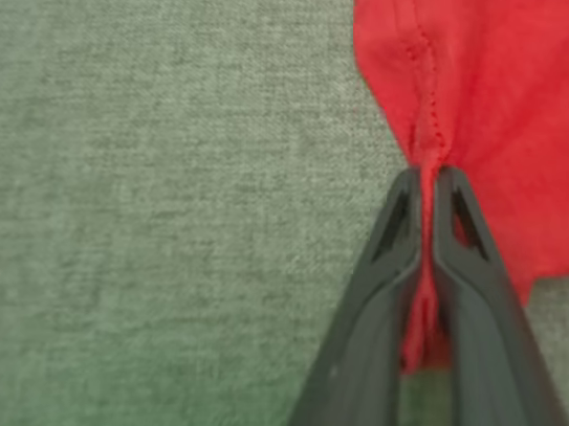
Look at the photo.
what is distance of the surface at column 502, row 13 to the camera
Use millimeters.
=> About 121 millimeters.
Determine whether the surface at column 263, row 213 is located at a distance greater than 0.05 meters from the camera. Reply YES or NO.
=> YES
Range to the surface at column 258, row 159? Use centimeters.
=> About 10.6 centimeters from the camera.
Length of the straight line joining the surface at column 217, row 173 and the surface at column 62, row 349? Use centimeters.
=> Roughly 3.9 centimeters in a straight line.
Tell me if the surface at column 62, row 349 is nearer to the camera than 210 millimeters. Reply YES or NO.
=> YES
